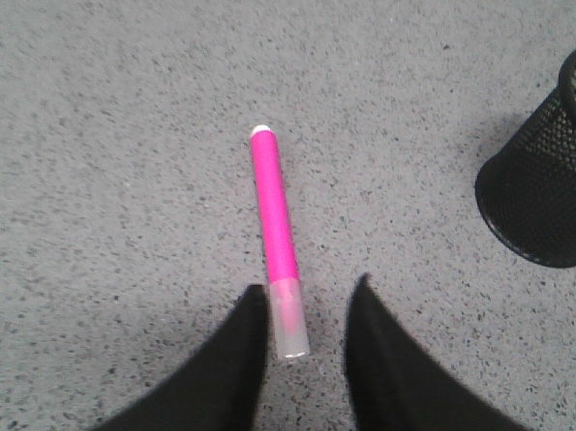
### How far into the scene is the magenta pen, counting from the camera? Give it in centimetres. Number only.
25.1

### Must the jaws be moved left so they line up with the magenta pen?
yep

